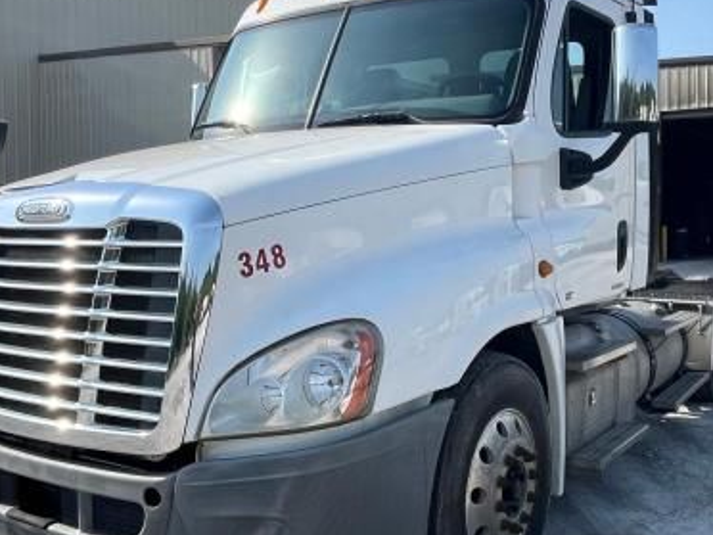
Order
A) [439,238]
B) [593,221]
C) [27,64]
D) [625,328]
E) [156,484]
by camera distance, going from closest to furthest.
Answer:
[156,484] → [439,238] → [593,221] → [625,328] → [27,64]

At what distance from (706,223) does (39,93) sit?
74.2 ft

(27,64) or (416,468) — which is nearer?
(416,468)

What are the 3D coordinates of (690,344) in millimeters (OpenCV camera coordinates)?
(2790, 638, 7311)

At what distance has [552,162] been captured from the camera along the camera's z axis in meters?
4.07

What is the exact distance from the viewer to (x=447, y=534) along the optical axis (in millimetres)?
3228

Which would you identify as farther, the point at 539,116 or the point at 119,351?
the point at 539,116

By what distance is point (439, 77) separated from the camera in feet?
13.4

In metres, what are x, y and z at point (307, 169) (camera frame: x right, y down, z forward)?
(-0.17, -0.34, 3.11)

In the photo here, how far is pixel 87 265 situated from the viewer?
2.94 metres

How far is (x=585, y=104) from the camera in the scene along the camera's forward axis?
4.40m

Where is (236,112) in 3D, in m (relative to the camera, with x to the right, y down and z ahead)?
(-0.62, -0.80, 4.58)

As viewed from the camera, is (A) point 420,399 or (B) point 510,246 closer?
(A) point 420,399

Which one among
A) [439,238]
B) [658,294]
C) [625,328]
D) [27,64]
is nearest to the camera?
[439,238]

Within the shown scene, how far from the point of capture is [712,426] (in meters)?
6.71

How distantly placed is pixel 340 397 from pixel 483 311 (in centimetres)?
85

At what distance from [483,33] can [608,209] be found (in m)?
1.25

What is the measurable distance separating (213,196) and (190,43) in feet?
50.1

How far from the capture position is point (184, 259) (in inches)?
108

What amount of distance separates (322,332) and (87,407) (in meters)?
0.82

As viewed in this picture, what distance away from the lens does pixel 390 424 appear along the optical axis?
9.62 ft

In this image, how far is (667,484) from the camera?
5.31m

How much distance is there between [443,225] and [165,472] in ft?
4.60
